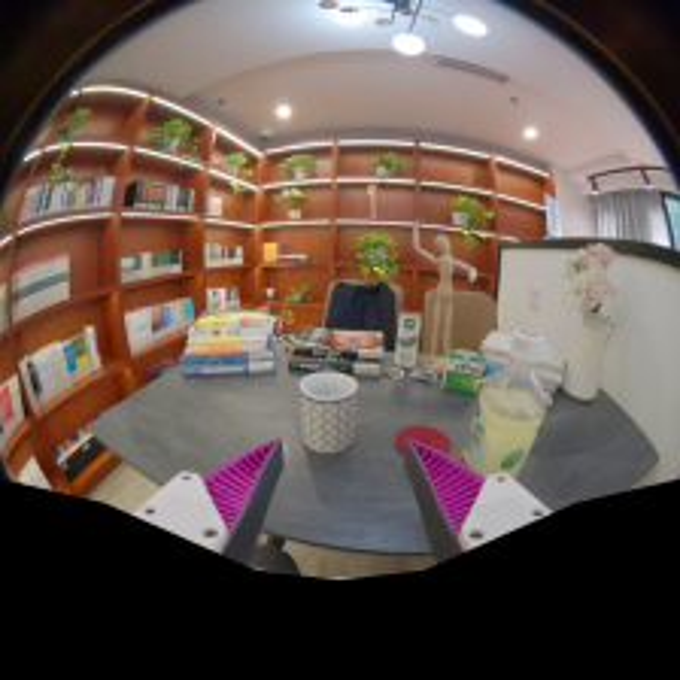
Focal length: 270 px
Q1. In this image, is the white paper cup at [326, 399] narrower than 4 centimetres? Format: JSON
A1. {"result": false}

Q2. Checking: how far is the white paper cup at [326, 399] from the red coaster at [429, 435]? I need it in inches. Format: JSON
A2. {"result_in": 7.4}

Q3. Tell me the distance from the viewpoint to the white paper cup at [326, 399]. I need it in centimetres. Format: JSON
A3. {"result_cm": 32.1}

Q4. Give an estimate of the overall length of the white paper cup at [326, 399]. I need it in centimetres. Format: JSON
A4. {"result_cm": 11.9}

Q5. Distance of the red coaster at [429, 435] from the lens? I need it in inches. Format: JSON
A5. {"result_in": 15.1}

